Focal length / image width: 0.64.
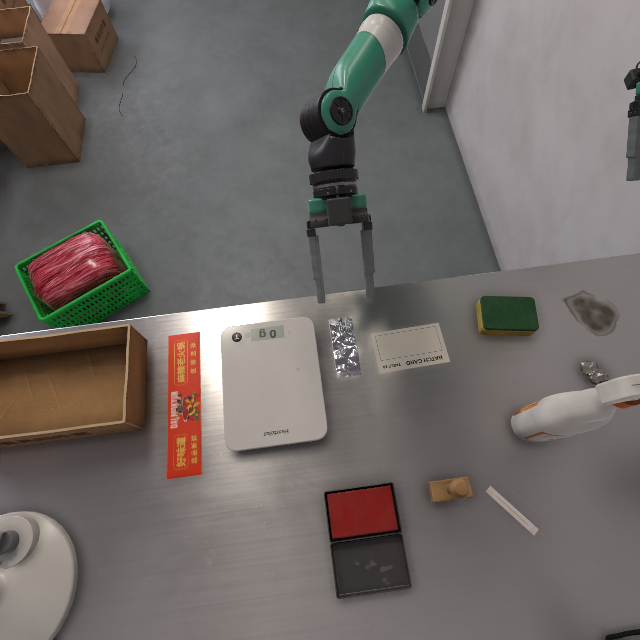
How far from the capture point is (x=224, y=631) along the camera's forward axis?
600 millimetres

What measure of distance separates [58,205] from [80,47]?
0.946 metres

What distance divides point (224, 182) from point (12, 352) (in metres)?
1.521

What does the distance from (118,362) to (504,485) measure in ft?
2.247

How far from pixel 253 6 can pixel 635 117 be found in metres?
2.691

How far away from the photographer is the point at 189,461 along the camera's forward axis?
688mm

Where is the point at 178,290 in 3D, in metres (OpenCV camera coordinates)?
(-0.621, -0.129, 1.848)

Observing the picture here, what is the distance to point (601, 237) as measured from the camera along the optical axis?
1198 millimetres

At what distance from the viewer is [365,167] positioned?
2085 millimetres

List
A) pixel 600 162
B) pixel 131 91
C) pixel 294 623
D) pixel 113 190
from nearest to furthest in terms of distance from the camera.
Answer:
1. pixel 294 623
2. pixel 600 162
3. pixel 113 190
4. pixel 131 91

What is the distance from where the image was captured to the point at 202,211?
2.011 metres

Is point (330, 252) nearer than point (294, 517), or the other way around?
point (294, 517)

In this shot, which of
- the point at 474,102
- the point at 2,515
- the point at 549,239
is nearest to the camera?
the point at 2,515

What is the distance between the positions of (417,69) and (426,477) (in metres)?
2.281

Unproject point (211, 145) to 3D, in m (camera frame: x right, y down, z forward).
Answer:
(-0.559, -0.900, 2.173)

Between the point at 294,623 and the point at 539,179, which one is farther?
the point at 539,179

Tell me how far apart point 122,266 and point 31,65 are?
1.125m

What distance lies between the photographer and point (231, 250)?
1.921 meters

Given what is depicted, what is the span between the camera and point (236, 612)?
609 mm

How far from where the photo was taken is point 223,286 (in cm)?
184.9

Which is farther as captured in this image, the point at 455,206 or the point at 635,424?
the point at 455,206

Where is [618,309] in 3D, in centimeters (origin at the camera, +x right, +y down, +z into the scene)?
(54.8, -1.9, 77.4)

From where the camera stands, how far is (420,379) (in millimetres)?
734
